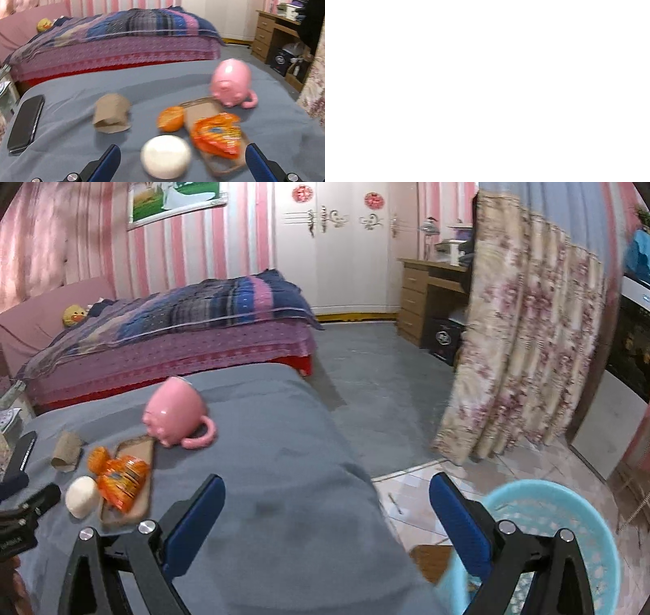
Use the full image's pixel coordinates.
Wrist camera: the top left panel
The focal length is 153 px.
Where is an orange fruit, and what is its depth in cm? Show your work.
Pixel: (170, 119)
Endpoints: (157, 119), (184, 119)
Span in the image = 184 − 157 = 27 px
Real span ≈ 3.8 cm
Depth = focal length × real span / span in the image = 153 × 3.8 / 27 = 21.5 cm
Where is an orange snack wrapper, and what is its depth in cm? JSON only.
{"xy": [217, 135], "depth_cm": 19.4}
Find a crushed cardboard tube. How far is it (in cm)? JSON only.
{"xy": [111, 114], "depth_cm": 19.8}
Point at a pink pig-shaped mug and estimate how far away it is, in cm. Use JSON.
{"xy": [232, 83], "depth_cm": 24.4}
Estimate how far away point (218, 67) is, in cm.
27.3
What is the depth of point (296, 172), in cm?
16.1
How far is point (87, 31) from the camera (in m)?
0.899
